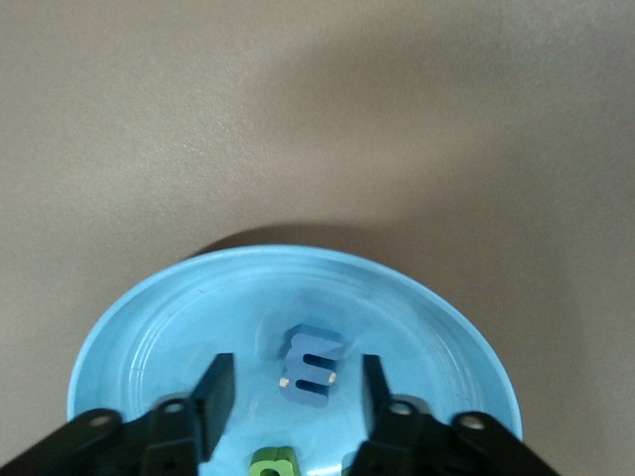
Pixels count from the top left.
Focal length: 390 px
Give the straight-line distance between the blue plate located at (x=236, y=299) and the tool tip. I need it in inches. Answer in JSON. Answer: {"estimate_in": 1.8}
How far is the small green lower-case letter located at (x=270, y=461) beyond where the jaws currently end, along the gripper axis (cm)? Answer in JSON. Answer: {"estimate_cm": 2.1}
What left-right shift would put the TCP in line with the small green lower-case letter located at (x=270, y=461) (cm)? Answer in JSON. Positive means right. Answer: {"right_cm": -1.5}
